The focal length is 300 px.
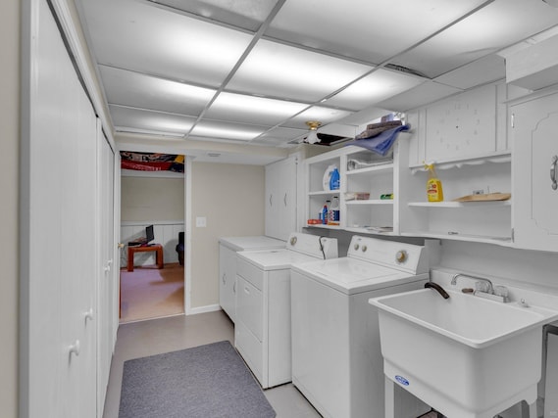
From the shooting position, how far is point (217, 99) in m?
2.12

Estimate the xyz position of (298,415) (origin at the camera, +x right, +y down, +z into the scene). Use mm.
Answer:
(136, 1404, 2027)

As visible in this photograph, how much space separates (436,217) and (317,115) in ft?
4.06

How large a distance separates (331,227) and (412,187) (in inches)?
34.3

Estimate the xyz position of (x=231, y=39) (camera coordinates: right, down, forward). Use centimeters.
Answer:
(-21, -77, 137)

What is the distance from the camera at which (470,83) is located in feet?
5.84

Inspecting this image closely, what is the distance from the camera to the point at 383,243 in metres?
2.28

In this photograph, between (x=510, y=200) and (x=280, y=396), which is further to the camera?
(x=280, y=396)

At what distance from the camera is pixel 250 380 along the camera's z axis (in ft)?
8.03

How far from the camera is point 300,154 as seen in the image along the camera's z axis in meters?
3.43

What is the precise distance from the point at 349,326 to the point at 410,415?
783mm

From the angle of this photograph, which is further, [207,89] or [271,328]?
[271,328]

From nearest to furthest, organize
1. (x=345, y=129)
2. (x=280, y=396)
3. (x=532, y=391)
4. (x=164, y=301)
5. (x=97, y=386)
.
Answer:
(x=532, y=391), (x=97, y=386), (x=280, y=396), (x=345, y=129), (x=164, y=301)

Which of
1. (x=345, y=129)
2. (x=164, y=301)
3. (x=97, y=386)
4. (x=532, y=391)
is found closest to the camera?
(x=532, y=391)

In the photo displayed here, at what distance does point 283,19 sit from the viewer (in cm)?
122

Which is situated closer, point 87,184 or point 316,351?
point 87,184

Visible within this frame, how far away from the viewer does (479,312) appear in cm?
164

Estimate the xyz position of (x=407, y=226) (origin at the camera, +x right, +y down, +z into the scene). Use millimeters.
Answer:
(967, 133, 2209)

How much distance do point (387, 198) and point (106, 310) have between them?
7.63 ft

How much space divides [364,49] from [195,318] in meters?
3.52

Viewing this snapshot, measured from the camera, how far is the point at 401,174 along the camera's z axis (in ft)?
7.23

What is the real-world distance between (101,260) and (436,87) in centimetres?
239

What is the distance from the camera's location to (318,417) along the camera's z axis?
2.00 m
